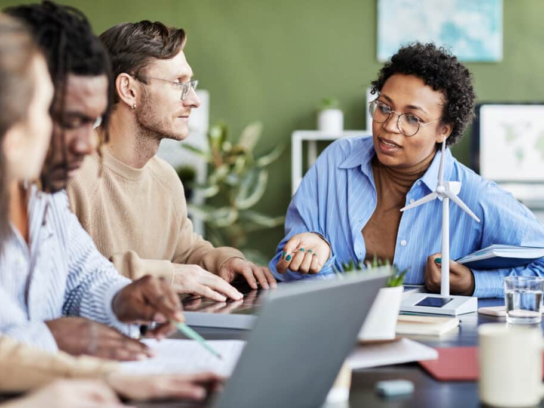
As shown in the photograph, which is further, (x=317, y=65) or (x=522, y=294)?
(x=317, y=65)

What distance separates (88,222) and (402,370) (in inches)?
46.6

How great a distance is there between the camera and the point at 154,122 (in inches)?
85.4

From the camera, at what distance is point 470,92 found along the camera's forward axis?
2238 mm

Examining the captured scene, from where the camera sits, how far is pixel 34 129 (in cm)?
83

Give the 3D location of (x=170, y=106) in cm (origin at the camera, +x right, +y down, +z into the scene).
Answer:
(-34, -33, 219)

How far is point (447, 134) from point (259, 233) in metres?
2.95

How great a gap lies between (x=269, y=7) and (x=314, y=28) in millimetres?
385

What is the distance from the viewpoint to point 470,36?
194 inches

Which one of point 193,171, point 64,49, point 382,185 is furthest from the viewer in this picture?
point 193,171

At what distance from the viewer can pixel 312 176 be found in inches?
88.7

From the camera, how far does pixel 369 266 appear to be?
4.16ft

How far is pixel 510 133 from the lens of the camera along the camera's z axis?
4685mm

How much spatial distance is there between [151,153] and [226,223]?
2.71 metres

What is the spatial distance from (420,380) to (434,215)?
116 cm

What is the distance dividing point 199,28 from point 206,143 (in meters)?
0.91

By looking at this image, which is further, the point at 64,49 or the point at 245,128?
the point at 245,128

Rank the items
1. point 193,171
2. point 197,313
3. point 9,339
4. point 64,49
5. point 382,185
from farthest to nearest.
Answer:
point 193,171, point 382,185, point 197,313, point 64,49, point 9,339

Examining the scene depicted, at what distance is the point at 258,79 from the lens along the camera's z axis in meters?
5.02

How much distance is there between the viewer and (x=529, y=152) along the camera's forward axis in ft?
15.4

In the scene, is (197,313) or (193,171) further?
(193,171)

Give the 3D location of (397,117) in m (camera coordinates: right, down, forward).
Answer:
(0.41, -0.28, 2.12)

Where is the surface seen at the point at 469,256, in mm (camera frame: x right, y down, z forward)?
(526, 140, 1755)
